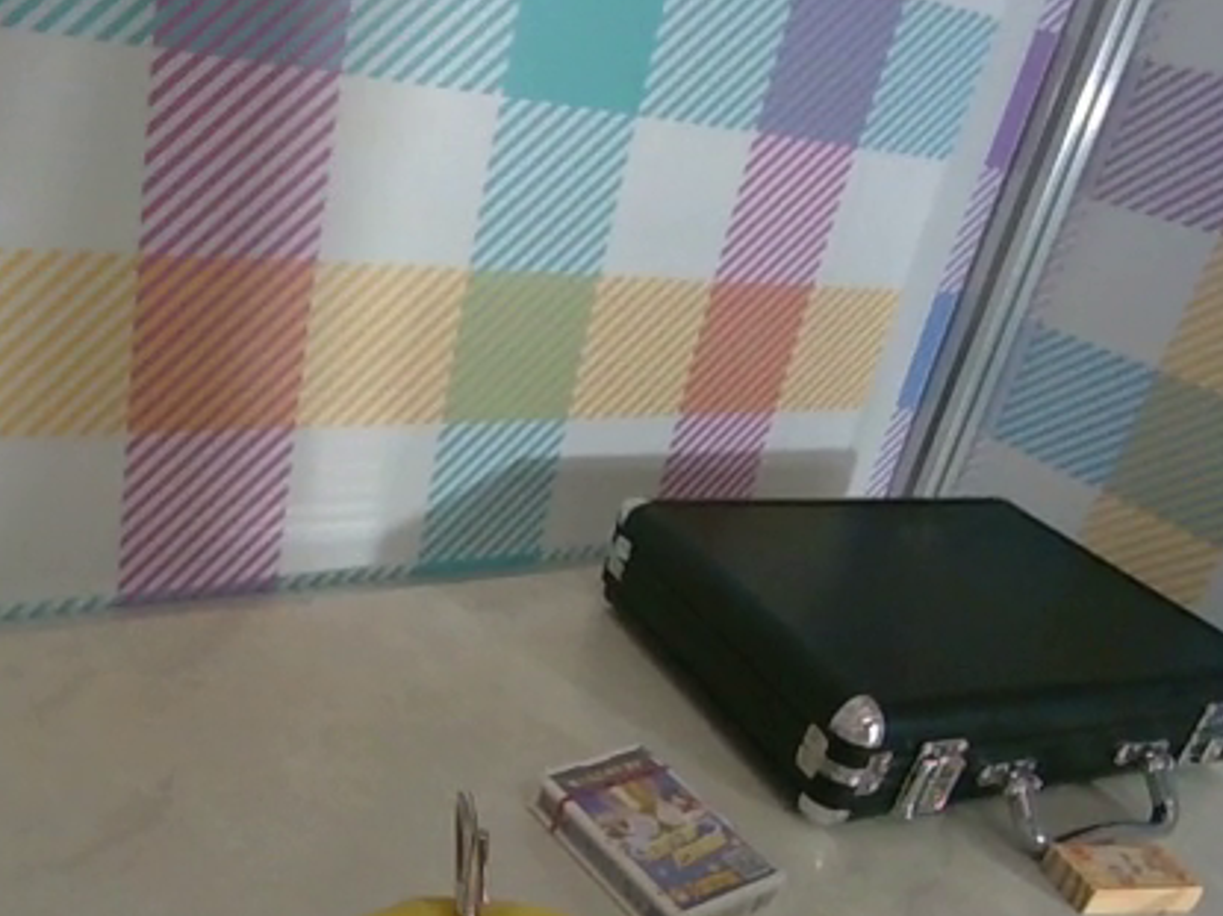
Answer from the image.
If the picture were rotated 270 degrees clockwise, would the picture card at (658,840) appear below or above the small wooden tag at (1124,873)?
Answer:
Below.
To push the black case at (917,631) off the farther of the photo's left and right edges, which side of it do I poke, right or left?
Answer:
Right.
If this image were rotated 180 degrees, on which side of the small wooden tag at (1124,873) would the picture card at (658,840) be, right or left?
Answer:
Right.
